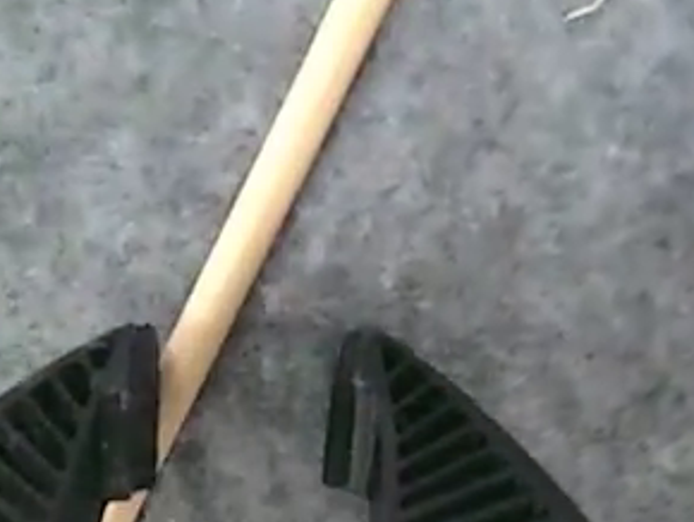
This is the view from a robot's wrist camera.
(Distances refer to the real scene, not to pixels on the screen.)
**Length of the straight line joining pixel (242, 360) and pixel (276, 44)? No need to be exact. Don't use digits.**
Four centimetres.

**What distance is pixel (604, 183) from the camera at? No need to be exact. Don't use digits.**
Twelve centimetres.

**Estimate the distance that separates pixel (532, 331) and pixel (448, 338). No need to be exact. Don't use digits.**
One centimetre.

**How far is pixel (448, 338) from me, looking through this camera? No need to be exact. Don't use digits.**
Thirteen centimetres.

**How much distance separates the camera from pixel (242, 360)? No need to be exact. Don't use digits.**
Thirteen centimetres.

